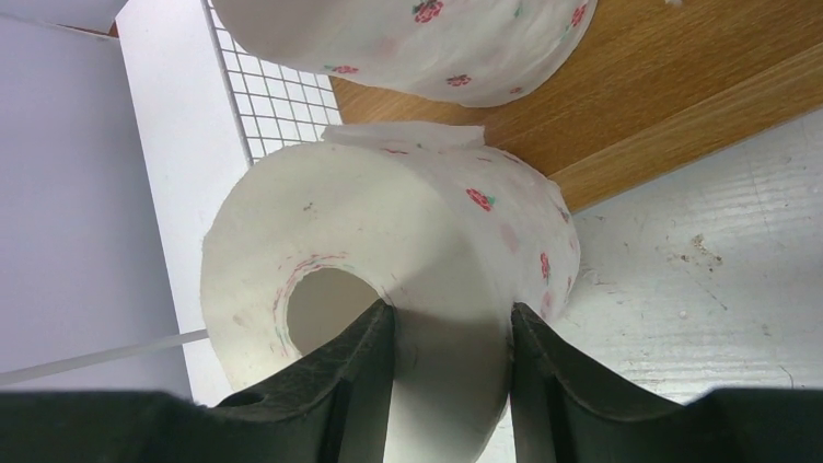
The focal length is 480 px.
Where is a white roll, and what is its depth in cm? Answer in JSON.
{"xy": [465, 46], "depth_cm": 16.6}
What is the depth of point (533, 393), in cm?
9.2
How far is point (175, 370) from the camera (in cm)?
53.7
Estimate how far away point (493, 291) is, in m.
0.12
